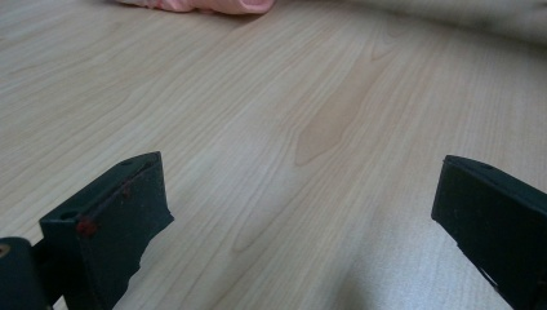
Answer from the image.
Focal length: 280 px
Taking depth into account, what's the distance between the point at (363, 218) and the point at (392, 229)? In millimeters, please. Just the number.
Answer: 15
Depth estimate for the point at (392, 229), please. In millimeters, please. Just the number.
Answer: 136
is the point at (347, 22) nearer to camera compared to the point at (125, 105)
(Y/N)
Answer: N
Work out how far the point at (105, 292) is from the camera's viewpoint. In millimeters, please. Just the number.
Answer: 63
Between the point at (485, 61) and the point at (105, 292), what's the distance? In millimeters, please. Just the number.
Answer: 294
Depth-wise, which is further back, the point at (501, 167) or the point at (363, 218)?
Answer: point at (501, 167)
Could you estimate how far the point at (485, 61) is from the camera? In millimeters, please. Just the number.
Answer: 231
